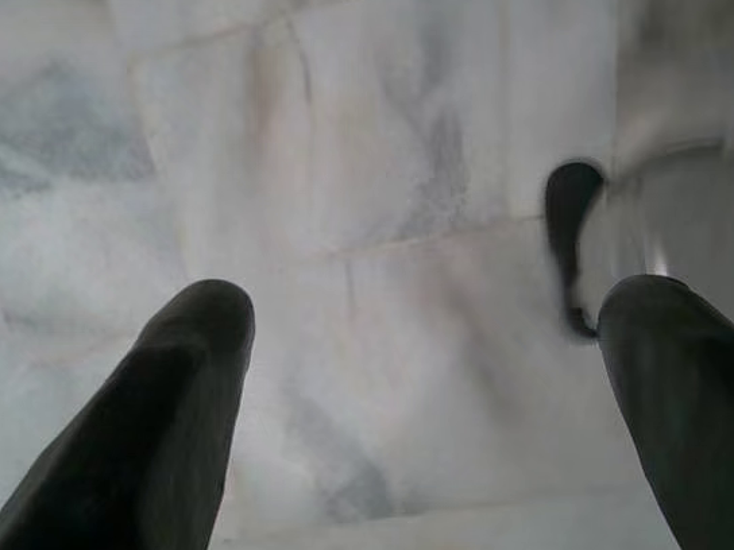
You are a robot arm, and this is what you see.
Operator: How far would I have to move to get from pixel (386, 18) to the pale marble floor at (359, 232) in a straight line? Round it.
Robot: ~24 cm
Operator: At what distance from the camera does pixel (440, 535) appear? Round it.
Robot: ~66 cm
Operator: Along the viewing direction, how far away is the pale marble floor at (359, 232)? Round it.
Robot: ~63 cm
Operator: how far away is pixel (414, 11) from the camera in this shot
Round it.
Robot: ~59 cm
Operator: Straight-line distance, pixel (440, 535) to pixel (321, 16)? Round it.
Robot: ~63 cm
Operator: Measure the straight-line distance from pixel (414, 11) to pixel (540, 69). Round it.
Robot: ~15 cm
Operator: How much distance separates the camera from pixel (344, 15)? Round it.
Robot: ~61 cm
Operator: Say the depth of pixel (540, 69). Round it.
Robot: ~58 cm
